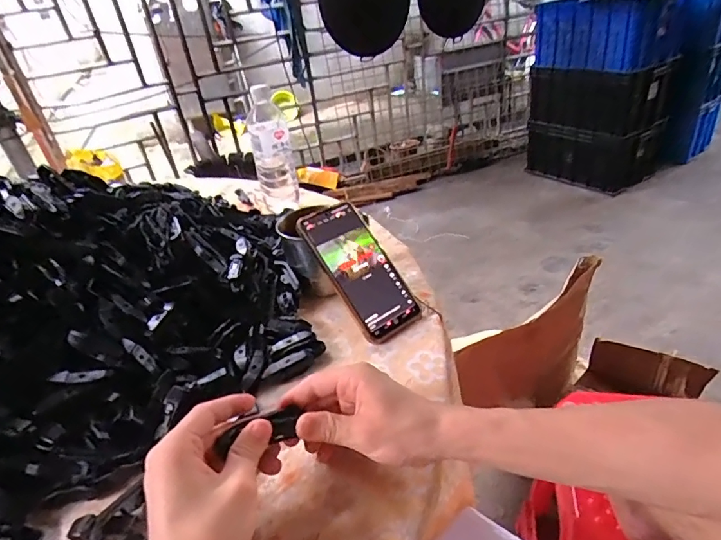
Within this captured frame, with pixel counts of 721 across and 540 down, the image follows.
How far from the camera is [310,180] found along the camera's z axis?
2445 millimetres

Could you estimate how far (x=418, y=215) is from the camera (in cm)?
249.3

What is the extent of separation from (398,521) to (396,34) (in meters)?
2.12

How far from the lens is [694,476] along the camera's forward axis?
28.4 cm

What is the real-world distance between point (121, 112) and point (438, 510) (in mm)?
2736

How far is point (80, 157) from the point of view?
196.2 cm

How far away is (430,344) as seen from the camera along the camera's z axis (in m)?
0.49

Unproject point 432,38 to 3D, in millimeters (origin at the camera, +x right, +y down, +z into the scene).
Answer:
(361, -1164, 2271)

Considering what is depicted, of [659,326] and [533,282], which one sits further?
[533,282]

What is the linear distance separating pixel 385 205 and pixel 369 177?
20.8 centimetres

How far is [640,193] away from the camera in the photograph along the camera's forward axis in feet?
7.90

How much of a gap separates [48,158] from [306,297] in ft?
6.21

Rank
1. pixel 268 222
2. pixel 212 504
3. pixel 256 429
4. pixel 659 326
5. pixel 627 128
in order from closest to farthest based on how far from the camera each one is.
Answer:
1. pixel 212 504
2. pixel 256 429
3. pixel 268 222
4. pixel 659 326
5. pixel 627 128

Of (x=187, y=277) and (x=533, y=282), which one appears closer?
(x=187, y=277)

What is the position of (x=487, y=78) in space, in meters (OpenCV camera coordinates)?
(0.714, -1.076, 2.536)

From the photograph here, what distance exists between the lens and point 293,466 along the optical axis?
381 mm

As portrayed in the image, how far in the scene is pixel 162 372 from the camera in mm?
434

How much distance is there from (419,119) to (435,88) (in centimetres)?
20.8

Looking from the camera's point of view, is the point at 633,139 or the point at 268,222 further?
the point at 633,139

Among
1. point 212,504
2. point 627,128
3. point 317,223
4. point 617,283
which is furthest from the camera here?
point 627,128

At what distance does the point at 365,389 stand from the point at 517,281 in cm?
164.8

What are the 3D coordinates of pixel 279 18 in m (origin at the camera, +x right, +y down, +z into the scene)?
(-0.350, -1.093, 1.958)

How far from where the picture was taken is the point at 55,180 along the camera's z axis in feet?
1.75
